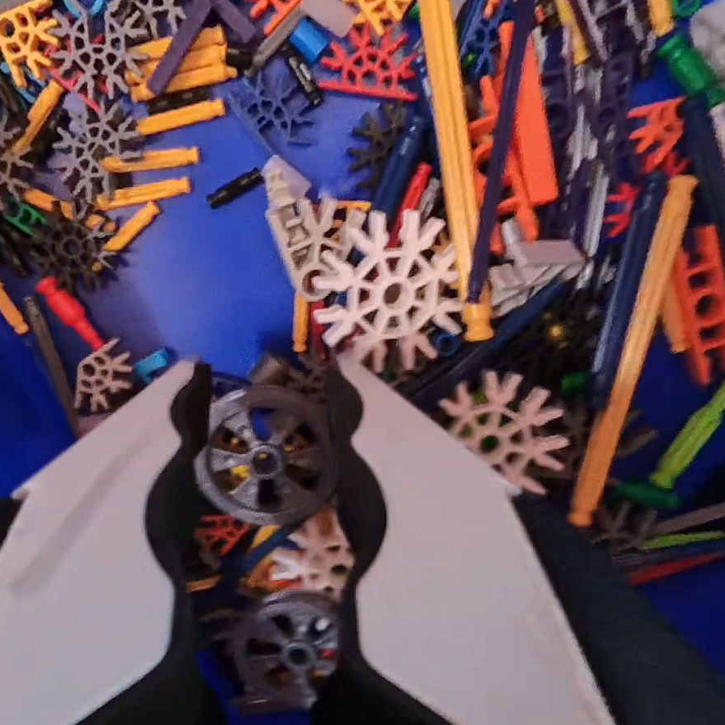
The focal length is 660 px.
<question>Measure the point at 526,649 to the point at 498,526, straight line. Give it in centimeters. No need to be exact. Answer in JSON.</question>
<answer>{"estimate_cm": 2}</answer>
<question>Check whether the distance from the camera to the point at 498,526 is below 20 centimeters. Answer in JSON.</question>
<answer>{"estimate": true}</answer>
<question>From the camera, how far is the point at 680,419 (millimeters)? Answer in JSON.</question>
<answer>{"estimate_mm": 188}</answer>
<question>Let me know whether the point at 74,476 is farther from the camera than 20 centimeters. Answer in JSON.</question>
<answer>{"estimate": false}</answer>
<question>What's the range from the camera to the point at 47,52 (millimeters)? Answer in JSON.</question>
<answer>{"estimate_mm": 152}</answer>
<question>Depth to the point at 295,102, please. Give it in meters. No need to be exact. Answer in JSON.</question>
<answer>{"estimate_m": 0.16}</answer>
